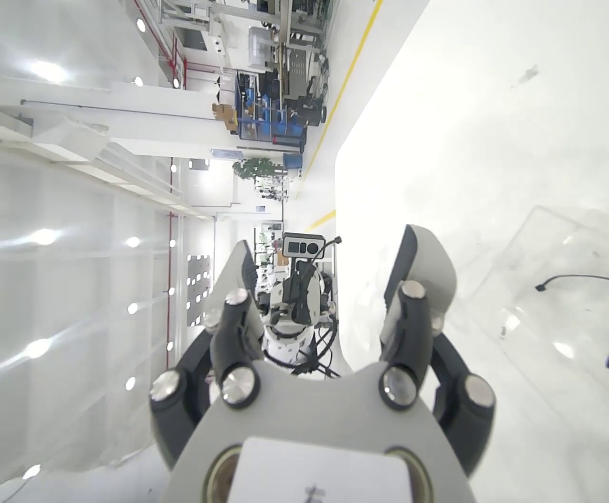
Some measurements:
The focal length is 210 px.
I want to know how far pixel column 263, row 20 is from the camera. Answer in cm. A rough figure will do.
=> 333 cm
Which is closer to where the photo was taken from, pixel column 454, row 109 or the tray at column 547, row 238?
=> The tray at column 547, row 238
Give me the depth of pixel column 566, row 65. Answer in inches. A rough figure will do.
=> 6 in
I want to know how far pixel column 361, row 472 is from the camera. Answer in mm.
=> 45 mm
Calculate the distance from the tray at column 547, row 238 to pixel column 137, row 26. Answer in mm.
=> 7668 mm
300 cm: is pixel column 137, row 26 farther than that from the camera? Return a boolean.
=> True
